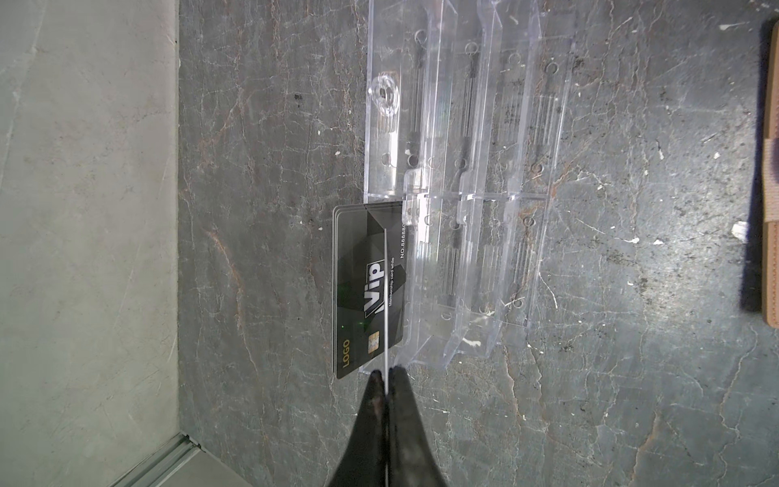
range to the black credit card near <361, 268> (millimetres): 146
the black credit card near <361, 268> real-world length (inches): 3.4
